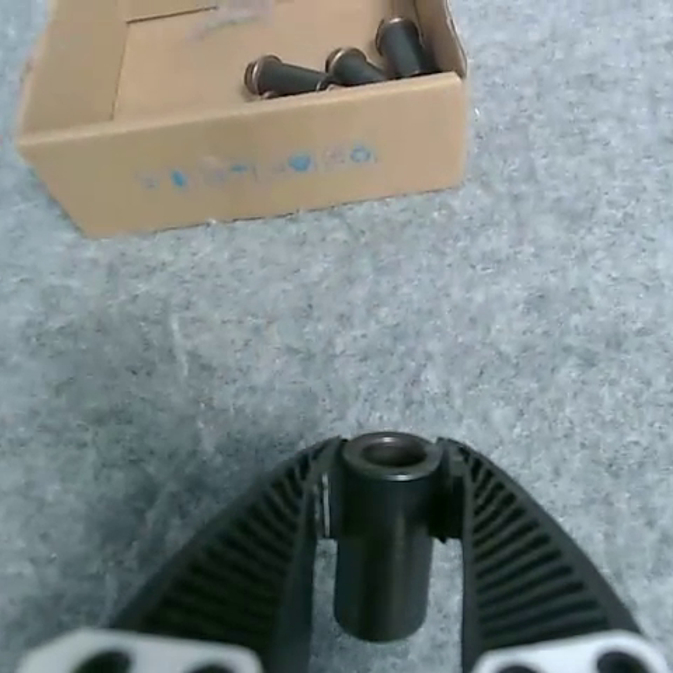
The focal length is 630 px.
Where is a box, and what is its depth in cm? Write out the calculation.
Pixel: (254, 160)
Opposite edges: (20, 118), (468, 118)
Apparent span = 468 − 20 = 448 px
Real span ≈ 15.0 cm
Depth = focal length × real span ÷ apparent span = 630 × 15.0 ÷ 448 = 21.1 cm
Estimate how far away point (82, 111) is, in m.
0.25
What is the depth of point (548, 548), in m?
0.10
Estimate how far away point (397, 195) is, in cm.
24.4
